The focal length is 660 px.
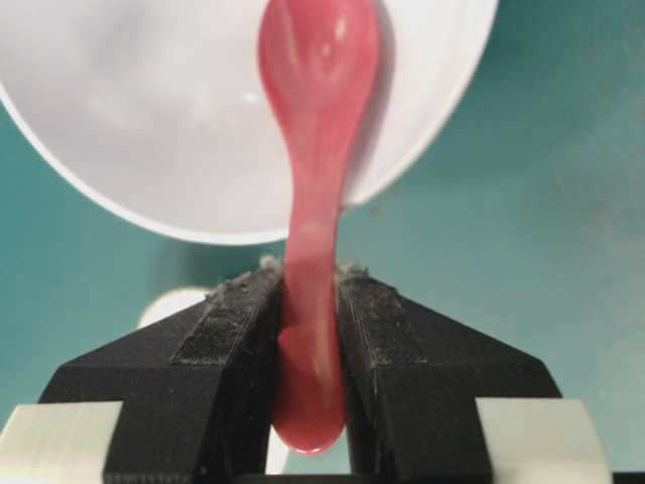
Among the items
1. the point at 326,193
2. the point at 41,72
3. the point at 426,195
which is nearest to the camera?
the point at 326,193

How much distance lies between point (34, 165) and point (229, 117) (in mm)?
121

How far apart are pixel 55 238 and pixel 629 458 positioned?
25.6 cm

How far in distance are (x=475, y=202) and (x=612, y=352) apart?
0.072m

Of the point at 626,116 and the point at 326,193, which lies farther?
the point at 626,116

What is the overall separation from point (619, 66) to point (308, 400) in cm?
14.5

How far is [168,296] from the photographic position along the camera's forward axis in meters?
0.257

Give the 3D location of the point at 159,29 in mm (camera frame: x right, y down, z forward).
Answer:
(-54, -75, 221)

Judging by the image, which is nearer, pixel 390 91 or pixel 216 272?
pixel 390 91

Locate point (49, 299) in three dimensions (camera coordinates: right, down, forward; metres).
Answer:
(-0.128, 0.023, 0.313)

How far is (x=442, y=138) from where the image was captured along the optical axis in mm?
230

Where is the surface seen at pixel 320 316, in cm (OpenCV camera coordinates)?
(0.1, 1.5, 15.1)

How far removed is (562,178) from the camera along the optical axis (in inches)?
8.67

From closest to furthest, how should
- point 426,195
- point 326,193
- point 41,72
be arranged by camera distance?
1. point 326,193
2. point 41,72
3. point 426,195

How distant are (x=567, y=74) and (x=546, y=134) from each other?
2.0 centimetres

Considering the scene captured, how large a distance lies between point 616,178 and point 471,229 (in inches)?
1.98

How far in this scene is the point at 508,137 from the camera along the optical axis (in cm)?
22.2

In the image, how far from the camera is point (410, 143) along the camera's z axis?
169 millimetres

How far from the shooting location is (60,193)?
0.291 meters

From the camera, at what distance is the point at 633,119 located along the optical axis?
20.8cm

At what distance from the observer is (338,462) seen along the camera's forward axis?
27.9 cm

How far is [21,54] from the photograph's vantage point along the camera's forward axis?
19.2 centimetres

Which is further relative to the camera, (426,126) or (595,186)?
(595,186)
